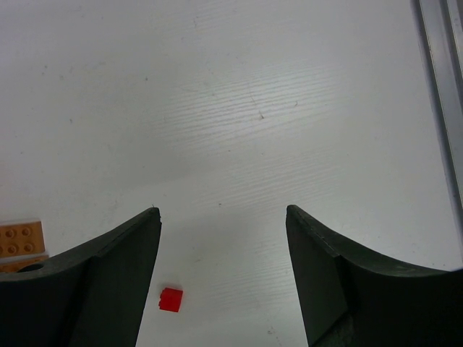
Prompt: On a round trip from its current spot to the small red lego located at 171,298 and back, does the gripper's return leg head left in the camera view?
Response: No.

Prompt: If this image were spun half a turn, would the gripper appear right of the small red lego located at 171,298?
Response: No.

